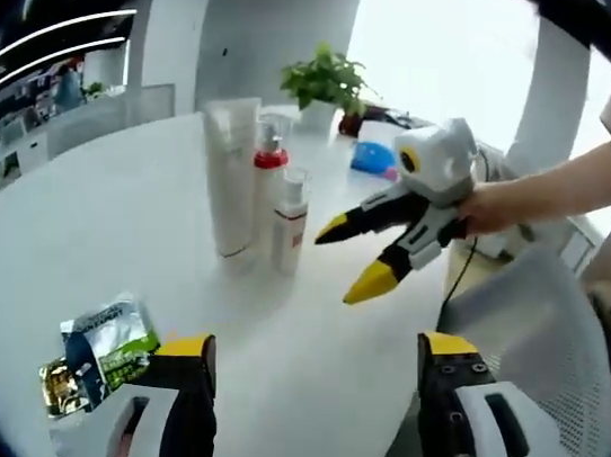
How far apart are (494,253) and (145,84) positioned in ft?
12.168

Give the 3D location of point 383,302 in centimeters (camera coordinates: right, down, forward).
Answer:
(9.4, 8.8, 26.6)

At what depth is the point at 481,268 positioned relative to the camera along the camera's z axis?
5.261ft

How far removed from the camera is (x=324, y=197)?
0.447 m

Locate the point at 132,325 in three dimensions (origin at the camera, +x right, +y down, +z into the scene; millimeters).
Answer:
(-174, 96, 177)

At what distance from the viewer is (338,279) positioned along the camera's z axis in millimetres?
285

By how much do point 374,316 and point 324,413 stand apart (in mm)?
124

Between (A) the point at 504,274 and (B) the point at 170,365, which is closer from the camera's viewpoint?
(B) the point at 170,365

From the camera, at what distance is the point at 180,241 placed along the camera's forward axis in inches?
11.44

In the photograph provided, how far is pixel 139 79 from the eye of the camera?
5.303 feet

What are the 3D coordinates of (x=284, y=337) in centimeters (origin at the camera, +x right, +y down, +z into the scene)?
(-2.0, 10.4, 21.2)

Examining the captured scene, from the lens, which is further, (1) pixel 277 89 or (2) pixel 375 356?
(1) pixel 277 89

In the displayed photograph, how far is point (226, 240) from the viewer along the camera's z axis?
0.232 m

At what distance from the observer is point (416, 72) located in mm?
1672

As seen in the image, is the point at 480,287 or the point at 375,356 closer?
the point at 375,356

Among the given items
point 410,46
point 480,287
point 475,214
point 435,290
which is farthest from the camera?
point 410,46

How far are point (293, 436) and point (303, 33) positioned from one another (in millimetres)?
2878

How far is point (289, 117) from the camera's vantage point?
1.054 m

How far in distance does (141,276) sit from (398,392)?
305 millimetres

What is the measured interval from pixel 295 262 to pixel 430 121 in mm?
2202

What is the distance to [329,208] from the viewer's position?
417mm

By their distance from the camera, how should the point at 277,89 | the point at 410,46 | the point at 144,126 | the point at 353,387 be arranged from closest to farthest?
the point at 353,387, the point at 144,126, the point at 410,46, the point at 277,89

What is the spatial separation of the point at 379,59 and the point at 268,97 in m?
1.339
